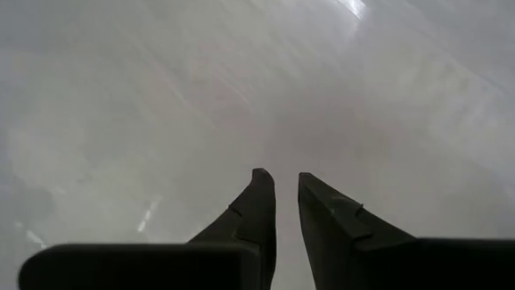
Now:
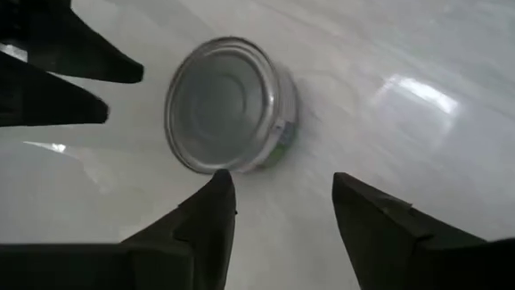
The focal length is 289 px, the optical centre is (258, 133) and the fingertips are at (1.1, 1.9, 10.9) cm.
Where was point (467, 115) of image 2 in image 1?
[372, 18]
